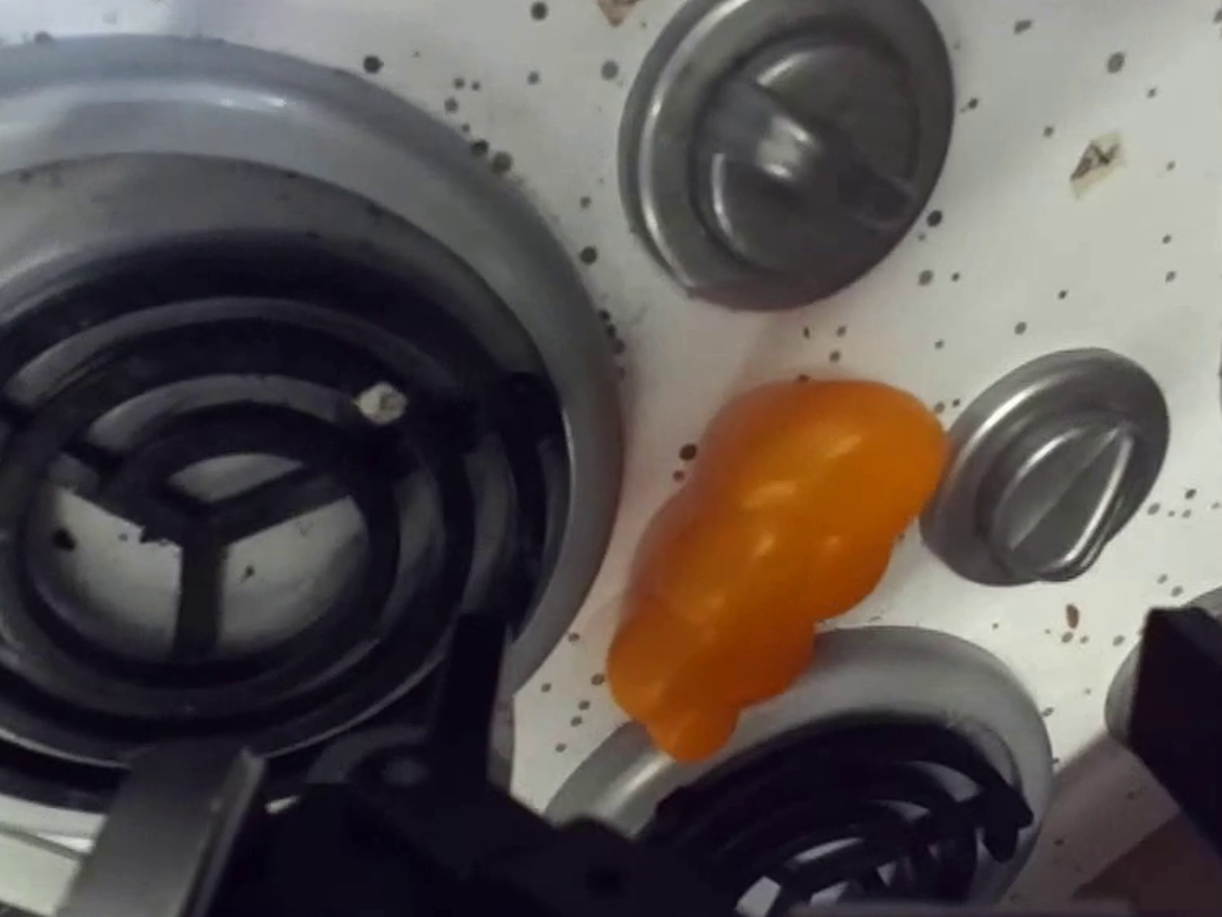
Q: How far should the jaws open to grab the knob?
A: 53 millimeters
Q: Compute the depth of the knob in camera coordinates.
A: 222 millimeters
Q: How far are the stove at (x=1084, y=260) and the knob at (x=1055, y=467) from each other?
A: 39 millimeters
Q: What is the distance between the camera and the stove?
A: 209 millimeters
